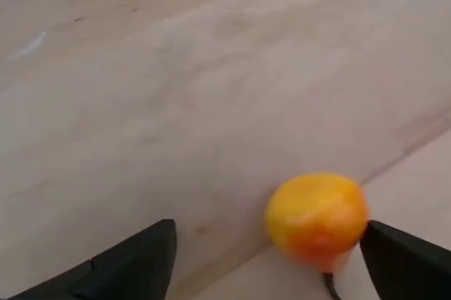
[request] Work out how the tool tip must move in its own frame to touch the small orange fruit located at [317, 220].
[reply] right 13 mm, up 11 mm and back 8 mm
